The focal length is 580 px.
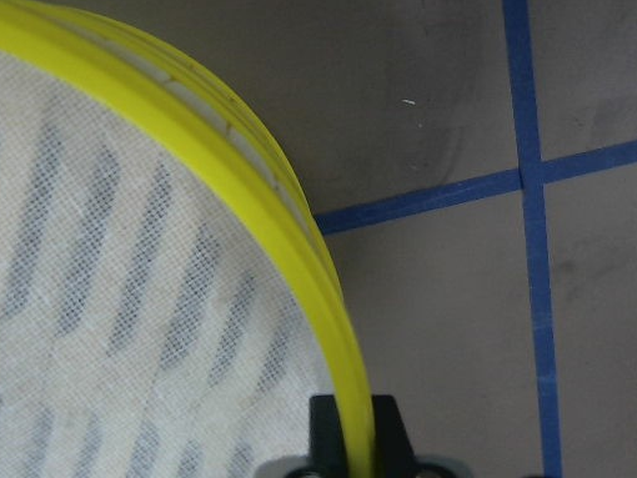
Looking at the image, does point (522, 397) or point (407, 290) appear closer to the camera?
point (407, 290)

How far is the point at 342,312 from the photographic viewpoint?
0.13 metres

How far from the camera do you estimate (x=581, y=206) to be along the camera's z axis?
0.837 feet

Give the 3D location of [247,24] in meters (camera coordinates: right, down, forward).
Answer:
(-0.026, -0.080, 0.212)

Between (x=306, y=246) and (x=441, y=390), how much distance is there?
18.4 cm

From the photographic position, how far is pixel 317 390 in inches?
6.18

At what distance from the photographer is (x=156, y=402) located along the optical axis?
158 mm

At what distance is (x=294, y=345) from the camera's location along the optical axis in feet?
0.50

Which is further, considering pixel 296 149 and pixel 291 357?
pixel 296 149

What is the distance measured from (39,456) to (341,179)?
14.3 centimetres

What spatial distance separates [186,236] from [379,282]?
0.13 metres

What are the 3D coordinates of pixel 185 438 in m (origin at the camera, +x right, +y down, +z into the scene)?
(-0.037, 0.056, 0.163)

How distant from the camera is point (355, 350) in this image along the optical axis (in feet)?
0.43

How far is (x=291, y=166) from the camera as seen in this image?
233mm

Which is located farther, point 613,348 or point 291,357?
point 613,348

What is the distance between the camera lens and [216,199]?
13.8cm

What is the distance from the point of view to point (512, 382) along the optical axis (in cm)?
28.2

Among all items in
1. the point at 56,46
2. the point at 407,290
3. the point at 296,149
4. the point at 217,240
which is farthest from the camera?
the point at 407,290

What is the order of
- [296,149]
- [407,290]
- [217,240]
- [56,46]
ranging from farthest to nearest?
[407,290] → [296,149] → [217,240] → [56,46]

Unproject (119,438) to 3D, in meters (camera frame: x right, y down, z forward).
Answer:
(-0.055, 0.055, 0.162)

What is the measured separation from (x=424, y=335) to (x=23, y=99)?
0.643ft

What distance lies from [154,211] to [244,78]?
97 mm

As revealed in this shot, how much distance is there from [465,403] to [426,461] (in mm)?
171
